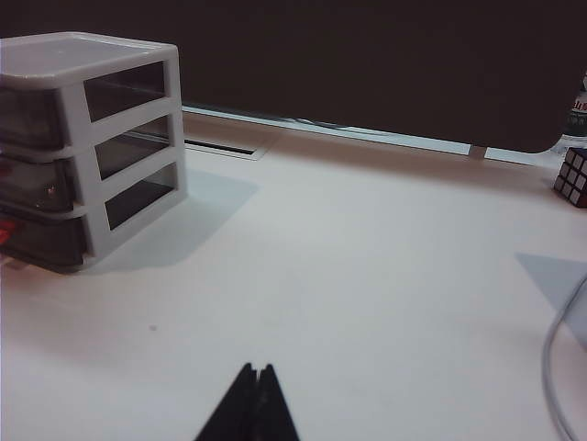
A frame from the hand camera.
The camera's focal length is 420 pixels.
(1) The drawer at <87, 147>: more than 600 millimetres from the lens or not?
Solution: no
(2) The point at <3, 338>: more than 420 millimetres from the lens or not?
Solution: no
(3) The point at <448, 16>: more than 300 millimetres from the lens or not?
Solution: yes
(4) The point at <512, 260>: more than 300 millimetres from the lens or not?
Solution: yes
